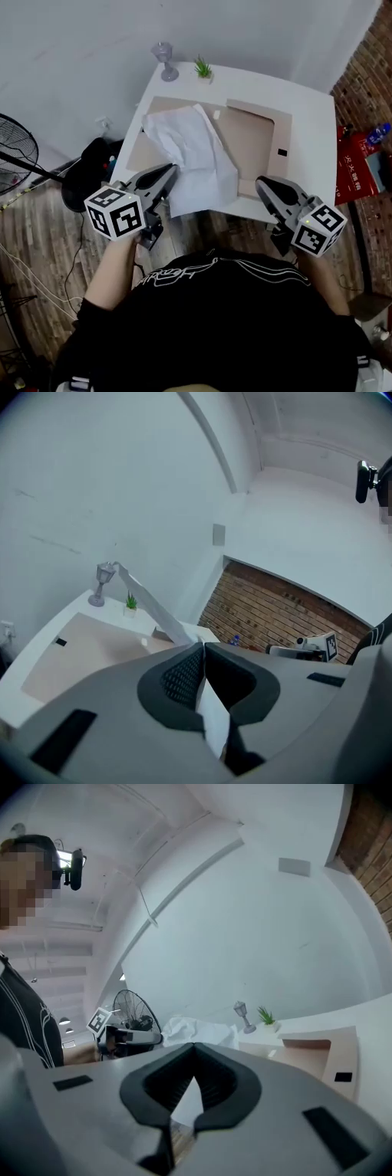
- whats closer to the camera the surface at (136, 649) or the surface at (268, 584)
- The surface at (136, 649)
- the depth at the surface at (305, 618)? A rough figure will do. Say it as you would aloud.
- Thirty inches
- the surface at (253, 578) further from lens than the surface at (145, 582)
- Yes
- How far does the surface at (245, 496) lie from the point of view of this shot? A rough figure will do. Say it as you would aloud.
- Forty-three inches
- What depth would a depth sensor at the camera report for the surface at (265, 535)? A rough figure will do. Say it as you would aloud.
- Thirty-eight inches
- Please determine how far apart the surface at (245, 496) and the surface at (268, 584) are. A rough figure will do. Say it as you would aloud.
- Forty-two inches
